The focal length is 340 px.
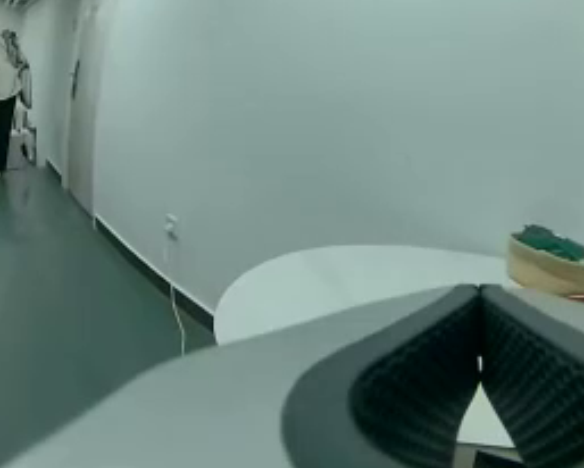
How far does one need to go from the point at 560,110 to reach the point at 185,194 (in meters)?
1.621

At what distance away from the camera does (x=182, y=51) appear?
5.499 feet

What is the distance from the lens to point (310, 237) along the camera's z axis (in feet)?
4.052

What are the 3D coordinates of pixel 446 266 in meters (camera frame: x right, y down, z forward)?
(0.338, 0.090, 0.757)

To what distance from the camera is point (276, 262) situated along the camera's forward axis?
2.563 feet

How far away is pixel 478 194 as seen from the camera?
789 millimetres

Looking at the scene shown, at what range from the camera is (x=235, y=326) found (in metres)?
0.573

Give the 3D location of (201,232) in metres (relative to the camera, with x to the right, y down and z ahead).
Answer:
(-0.407, 0.002, 1.720)

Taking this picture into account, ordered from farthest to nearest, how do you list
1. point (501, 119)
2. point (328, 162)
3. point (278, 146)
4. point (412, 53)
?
point (278, 146) → point (328, 162) → point (412, 53) → point (501, 119)

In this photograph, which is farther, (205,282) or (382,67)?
(205,282)

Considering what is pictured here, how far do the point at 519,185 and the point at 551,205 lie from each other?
3.77 inches

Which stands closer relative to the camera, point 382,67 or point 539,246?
point 539,246

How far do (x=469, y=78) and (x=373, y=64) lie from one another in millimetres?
311

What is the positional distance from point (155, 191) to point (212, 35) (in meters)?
0.878

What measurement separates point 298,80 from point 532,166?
0.830m

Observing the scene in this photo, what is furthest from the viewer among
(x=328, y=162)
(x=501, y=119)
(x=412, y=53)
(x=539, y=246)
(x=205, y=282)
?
(x=205, y=282)

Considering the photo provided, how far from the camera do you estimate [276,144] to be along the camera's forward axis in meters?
1.273

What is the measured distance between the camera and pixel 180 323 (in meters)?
1.848

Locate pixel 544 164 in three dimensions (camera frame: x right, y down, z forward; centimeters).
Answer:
(57.7, -13.7, 65.0)

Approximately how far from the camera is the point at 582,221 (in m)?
0.616

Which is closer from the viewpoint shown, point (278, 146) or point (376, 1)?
point (376, 1)

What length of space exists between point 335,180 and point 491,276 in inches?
22.74

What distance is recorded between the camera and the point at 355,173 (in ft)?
3.444
